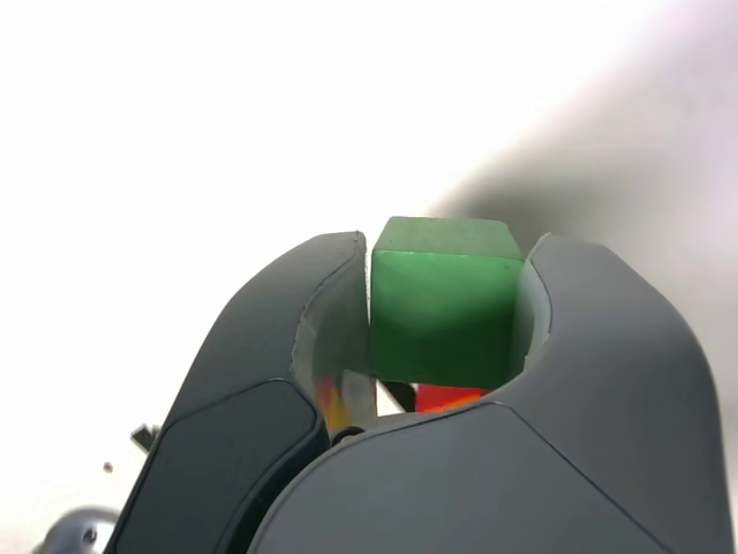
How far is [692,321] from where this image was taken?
0.253 metres

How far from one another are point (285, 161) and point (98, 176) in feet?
0.392

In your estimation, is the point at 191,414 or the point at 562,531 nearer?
the point at 562,531

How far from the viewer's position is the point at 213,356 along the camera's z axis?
0.264 feet

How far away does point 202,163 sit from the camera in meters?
0.262

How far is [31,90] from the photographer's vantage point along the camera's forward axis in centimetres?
26.1

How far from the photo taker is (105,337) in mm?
314

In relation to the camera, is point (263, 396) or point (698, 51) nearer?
point (263, 396)

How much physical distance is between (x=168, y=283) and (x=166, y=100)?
11.2 centimetres

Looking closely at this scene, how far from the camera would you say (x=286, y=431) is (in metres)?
0.066

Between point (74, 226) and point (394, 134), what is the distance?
0.213 m

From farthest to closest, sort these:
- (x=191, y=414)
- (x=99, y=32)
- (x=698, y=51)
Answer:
(x=99, y=32)
(x=698, y=51)
(x=191, y=414)

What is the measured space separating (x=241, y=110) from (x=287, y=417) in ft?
0.722

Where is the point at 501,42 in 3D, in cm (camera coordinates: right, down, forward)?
(6.7, -11.6, 21.9)

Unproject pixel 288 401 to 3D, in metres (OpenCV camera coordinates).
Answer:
(-0.012, 0.019, 0.071)

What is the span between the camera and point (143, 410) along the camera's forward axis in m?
0.333

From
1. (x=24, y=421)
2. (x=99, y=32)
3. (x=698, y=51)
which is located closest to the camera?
(x=698, y=51)

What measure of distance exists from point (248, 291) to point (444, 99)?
0.179 meters

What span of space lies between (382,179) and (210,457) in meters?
0.206

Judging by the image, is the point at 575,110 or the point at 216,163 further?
the point at 216,163

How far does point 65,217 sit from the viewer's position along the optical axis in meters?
0.286

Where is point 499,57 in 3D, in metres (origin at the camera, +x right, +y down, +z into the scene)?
(0.067, -0.109, 0.222)

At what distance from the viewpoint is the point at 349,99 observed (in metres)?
0.238
